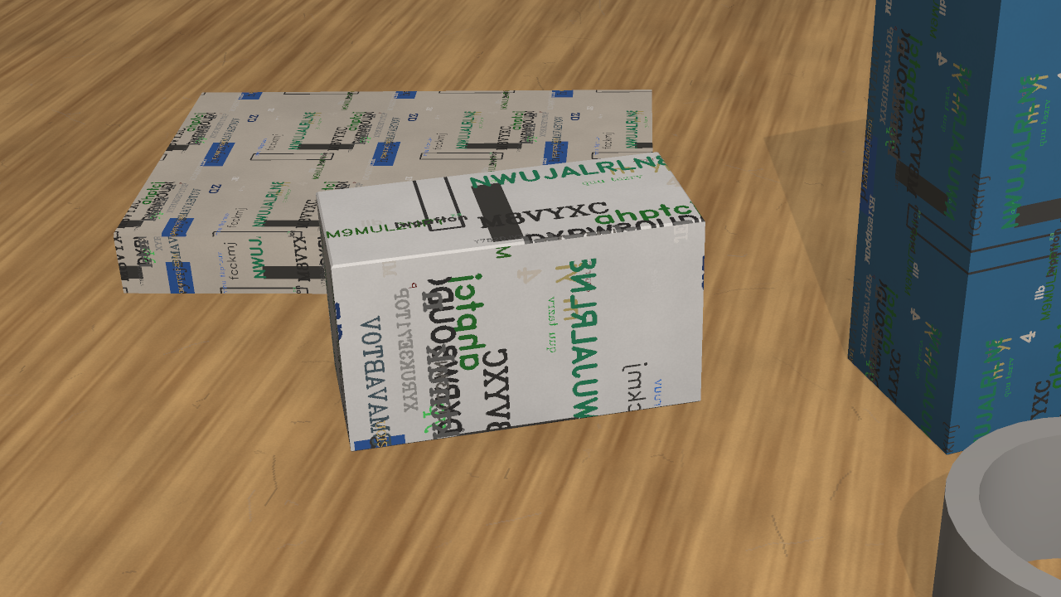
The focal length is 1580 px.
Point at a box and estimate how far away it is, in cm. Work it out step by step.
Pixel: (512, 298)
Opposite edges: (330, 322), (703, 278)
Apparent size = √((703 - 330)² + (322 - 278)²) = 376 px
Physical size ≈ 13.2 cm
Distance = focal length × physical size / apparent size = 1580 × 13.2 / 376 = 55.5 cm
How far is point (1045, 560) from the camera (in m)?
0.501
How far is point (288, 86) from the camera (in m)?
0.870
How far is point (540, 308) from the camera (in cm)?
55.1
